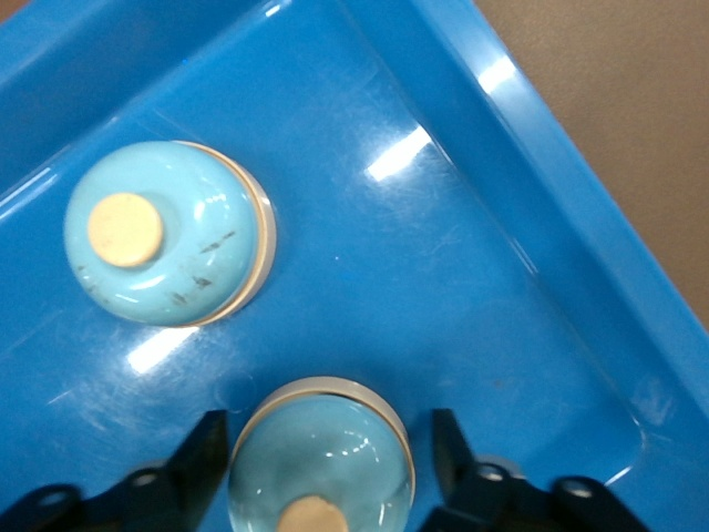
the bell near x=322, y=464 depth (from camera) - 0.123 m
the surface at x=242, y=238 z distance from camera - 0.129 m
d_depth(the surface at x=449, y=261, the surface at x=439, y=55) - 0.025 m
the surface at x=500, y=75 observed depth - 0.125 m
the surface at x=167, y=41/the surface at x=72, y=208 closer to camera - The surface at x=72, y=208
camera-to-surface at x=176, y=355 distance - 0.159 m
